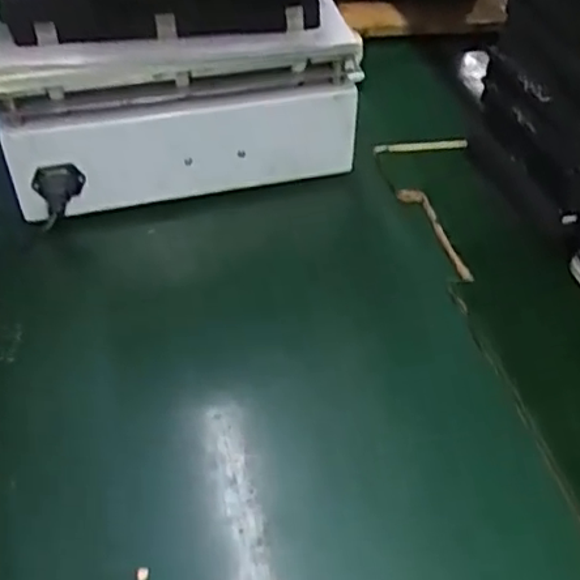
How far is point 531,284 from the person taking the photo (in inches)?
25.43

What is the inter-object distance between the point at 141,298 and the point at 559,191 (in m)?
0.405

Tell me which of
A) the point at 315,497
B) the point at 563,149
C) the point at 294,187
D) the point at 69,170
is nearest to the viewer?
the point at 563,149

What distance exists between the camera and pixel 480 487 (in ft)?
2.502

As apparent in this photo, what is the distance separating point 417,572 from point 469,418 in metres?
0.182

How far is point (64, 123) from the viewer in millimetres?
623

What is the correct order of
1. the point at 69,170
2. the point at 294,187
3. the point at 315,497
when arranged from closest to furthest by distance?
the point at 69,170 → the point at 294,187 → the point at 315,497

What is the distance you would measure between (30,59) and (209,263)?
24.9 cm

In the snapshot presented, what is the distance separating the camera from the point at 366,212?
0.723 metres

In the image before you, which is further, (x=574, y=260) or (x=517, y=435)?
(x=517, y=435)

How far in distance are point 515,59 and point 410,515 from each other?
1.569 ft

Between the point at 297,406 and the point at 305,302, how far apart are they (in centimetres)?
11.9

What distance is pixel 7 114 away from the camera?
60.7cm

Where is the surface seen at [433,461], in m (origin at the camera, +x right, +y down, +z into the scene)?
(0.153, 0.184, 0.781)

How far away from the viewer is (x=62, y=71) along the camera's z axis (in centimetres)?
58.7

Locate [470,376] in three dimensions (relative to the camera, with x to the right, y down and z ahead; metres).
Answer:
(0.185, 0.089, 0.748)

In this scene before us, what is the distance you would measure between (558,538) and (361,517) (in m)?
0.211

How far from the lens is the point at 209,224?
2.339ft

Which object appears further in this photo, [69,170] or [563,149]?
[69,170]

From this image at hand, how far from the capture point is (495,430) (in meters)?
0.749

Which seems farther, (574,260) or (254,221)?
(254,221)

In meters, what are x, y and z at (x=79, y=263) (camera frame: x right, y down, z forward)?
(-0.200, -0.025, 0.703)

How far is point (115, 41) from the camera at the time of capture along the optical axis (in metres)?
0.602
